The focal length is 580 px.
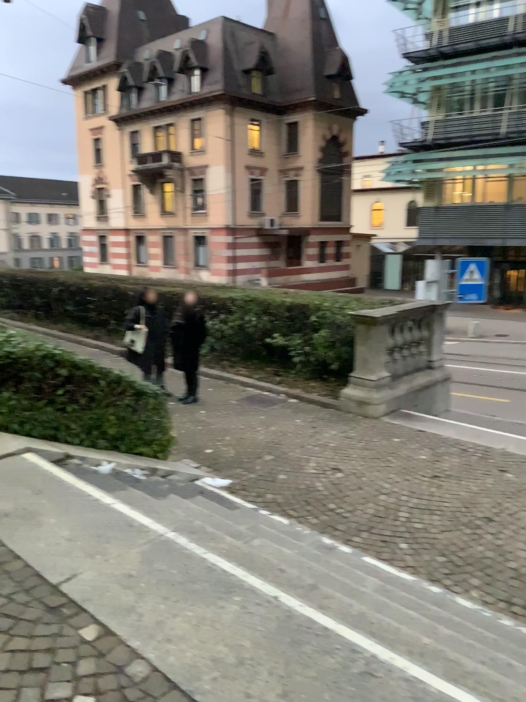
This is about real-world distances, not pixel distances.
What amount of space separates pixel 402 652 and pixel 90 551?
62.3 inches

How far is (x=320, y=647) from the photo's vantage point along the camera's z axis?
7.54 feet

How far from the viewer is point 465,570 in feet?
14.1

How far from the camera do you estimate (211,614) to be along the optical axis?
2484 millimetres

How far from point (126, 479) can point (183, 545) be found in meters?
1.18

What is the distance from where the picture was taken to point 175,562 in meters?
2.87

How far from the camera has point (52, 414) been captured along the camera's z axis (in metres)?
4.99

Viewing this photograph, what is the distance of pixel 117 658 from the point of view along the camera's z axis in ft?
7.31

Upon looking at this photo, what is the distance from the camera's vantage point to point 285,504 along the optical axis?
4.94 meters

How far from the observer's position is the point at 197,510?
3775 millimetres

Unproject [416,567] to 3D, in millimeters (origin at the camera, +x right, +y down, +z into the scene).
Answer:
(1120, 1624, 4219)

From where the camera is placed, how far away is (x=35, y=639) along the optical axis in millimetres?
2312

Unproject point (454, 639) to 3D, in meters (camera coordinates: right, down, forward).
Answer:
(0.89, 1.36, 2.68)

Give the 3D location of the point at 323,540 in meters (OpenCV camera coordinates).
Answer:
(0.44, 1.42, 4.22)
